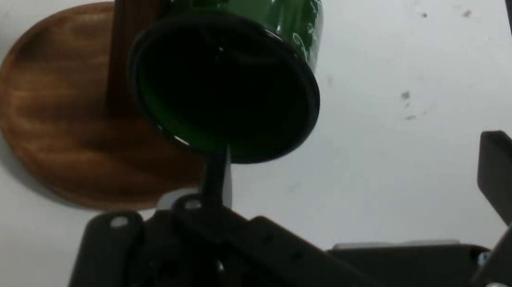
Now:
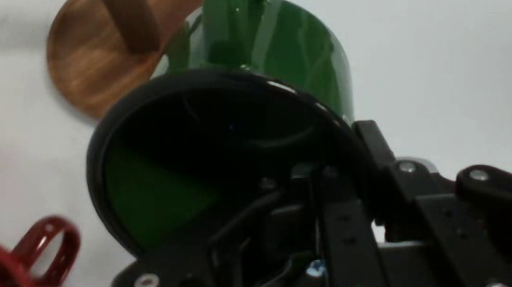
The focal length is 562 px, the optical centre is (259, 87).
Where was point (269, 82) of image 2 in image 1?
moved
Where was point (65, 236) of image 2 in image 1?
out of view
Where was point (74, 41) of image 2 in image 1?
[37, 69]
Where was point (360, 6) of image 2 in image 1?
[369, 131]
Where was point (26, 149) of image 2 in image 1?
out of view
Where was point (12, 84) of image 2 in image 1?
out of view
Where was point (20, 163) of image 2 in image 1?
out of view
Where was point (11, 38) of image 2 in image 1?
out of view
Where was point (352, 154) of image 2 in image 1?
moved
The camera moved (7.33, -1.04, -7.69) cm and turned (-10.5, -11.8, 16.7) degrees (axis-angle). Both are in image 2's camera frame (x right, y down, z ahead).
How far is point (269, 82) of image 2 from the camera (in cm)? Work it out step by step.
Same point in image 1: it moved, so can't triangulate
Depth by eye ≈ 14.8 cm
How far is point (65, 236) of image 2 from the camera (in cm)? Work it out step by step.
Same point in image 1: out of view, so can't triangulate
Depth by eye ≈ 33.7 cm
